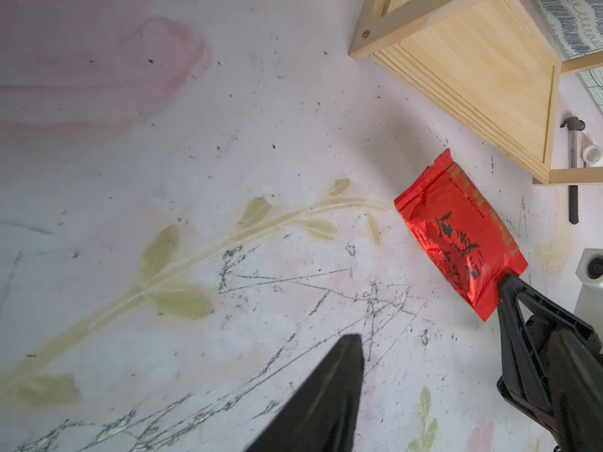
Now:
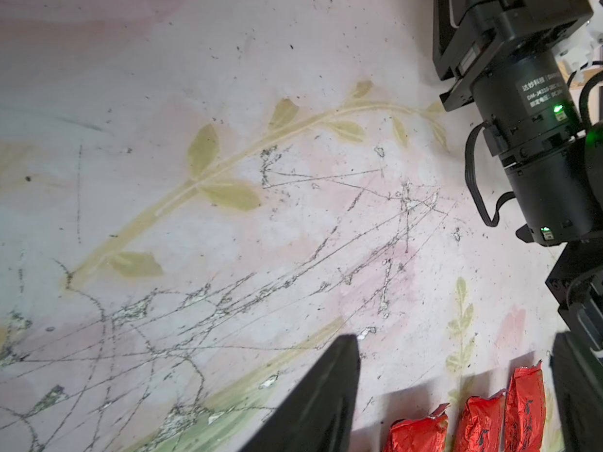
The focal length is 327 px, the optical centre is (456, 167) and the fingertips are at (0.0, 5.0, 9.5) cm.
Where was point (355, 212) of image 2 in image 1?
[317, 316]
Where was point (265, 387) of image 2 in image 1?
out of view
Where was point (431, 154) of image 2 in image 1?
[403, 251]
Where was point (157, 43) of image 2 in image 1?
[133, 143]
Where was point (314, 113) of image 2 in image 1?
[287, 211]
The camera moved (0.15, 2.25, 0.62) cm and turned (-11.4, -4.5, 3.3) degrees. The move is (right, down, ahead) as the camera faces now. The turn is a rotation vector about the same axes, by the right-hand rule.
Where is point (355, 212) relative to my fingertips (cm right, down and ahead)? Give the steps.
Same point in image 1: (317, 316)
Lens distortion: small, but non-square pixels can throw off triangulation
Depth by eye: about 23.7 cm
Right of the camera: about -7.3 cm
Down from the camera: about 3.1 cm
Offset = (right, down, depth) - fingertips = (-7.3, 3.1, 23.7) - (0.0, 5.0, 9.5) = (-7.3, -1.9, 14.2) cm
Would the fingertips close on that exact spot? no
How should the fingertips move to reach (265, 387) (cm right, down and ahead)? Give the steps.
Same point in image 1: out of view, so can't triangulate
Depth by eye: about 20.0 cm
Right of the camera: about -11.6 cm
Down from the camera: about 12.7 cm
Offset = (right, down, depth) - fingertips = (-11.6, 12.7, 20.0) - (0.0, 5.0, 9.5) = (-11.6, 7.7, 10.5) cm
Would the fingertips close on that exact spot? no
